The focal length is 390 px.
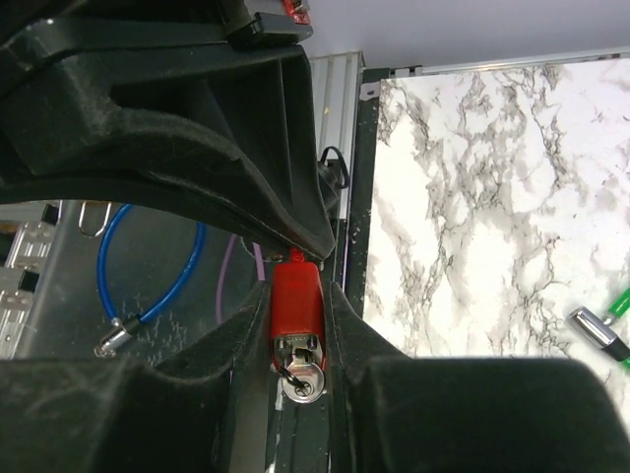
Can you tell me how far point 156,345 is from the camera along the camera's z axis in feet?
1.743

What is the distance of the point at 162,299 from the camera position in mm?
535

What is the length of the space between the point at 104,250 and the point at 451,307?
512 mm

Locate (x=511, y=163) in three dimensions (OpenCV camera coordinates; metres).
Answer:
(0.245, -0.096, 0.486)

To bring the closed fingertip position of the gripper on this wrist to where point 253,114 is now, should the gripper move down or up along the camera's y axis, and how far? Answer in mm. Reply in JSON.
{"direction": "up", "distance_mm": 61}

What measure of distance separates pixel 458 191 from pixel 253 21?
0.441 meters

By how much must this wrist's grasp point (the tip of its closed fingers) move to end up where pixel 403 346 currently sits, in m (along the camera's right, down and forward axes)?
(0.105, 0.105, 0.300)

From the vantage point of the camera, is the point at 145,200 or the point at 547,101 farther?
the point at 547,101

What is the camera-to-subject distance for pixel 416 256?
479mm

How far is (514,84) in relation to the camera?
52.0cm

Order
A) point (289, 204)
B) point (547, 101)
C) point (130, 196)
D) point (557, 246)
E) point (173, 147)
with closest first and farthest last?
point (173, 147) → point (130, 196) → point (289, 204) → point (557, 246) → point (547, 101)

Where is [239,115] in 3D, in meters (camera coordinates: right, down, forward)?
(-0.024, -0.039, 0.121)

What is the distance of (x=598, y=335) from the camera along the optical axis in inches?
15.18

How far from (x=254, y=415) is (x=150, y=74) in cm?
8.0

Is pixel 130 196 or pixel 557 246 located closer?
pixel 130 196

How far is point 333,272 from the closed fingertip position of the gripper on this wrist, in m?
0.355

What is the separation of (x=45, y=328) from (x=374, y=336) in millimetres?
672

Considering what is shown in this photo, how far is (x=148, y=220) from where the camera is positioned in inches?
23.79

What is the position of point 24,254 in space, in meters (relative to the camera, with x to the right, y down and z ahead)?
(-0.496, 0.027, 0.645)

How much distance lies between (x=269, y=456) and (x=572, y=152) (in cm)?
51.6

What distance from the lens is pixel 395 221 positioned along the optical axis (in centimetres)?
50.1

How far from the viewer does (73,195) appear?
93mm

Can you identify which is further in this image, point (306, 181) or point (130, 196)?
point (306, 181)

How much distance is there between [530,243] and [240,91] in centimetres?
42.8

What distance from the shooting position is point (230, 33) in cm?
9.5

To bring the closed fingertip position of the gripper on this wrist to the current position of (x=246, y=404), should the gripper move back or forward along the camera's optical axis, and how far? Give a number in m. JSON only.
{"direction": "back", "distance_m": 0.062}

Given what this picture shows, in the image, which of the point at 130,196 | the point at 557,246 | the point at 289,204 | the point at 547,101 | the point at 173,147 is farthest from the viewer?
the point at 547,101
